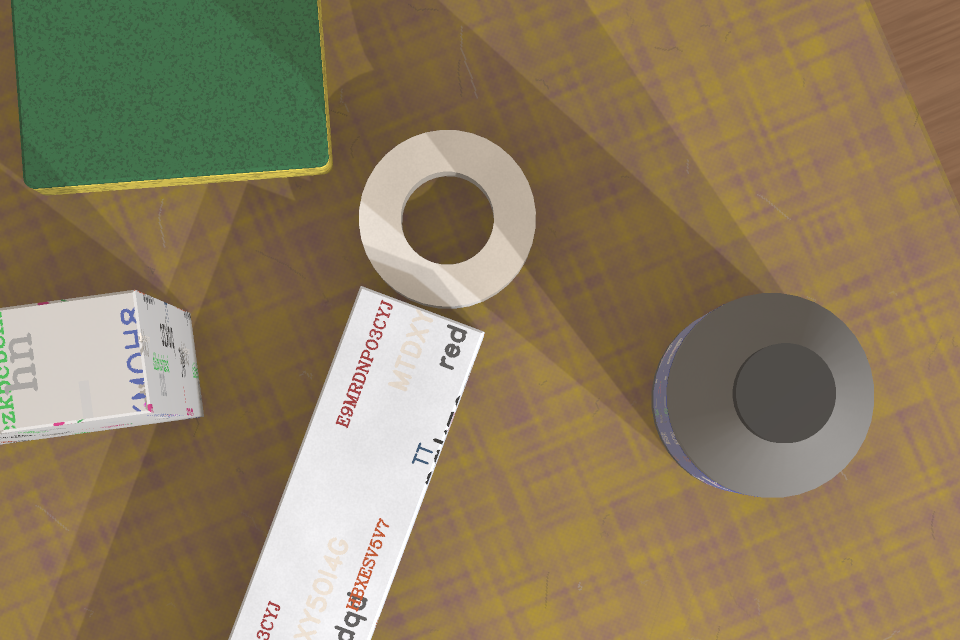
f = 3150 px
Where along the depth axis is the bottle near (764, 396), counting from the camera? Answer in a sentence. I'd say 0.940 metres.
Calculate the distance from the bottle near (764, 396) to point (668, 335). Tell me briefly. Best guess: 0.156 metres.
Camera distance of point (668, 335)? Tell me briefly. Maybe 1.094 metres.
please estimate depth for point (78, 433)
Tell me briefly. Roughly 1.086 metres.
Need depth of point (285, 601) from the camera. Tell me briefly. Approximately 1.053 metres.
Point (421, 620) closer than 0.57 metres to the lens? no
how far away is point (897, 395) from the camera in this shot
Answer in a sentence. That's 1.093 metres.
